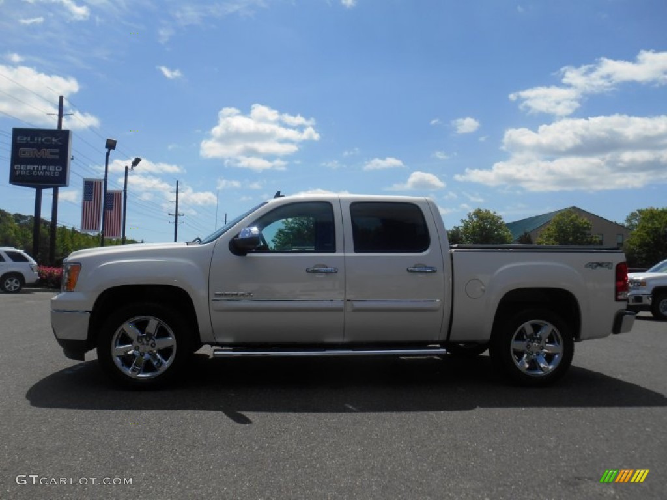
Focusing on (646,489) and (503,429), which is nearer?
(646,489)

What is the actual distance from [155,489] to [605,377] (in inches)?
213

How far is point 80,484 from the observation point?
3.34 m

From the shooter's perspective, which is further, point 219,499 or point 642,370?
point 642,370

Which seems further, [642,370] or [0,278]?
[0,278]

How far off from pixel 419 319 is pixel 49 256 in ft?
104

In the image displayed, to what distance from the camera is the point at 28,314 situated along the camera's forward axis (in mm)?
13164

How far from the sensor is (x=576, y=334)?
6.04m

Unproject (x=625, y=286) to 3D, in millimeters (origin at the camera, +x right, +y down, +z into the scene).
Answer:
(3125, 387, 6031)

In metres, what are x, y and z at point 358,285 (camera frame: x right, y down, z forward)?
(0.25, 0.35, 5.58)

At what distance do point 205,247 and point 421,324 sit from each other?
7.56 feet

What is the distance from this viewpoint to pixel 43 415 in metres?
4.66

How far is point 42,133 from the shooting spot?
32.0 metres

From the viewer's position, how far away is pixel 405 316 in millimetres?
5656

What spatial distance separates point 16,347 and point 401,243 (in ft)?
18.9

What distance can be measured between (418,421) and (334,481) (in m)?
1.43

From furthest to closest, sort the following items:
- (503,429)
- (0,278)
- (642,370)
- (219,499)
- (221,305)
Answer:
(0,278) > (642,370) > (221,305) > (503,429) > (219,499)

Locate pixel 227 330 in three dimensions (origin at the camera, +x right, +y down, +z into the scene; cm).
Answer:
(-104, 79, 552)

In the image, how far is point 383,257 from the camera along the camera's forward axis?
568 cm

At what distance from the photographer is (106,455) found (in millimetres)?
3799

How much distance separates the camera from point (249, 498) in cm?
319

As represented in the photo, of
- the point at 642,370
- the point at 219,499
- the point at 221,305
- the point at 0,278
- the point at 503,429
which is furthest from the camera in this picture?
the point at 0,278

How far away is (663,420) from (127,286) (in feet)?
16.5
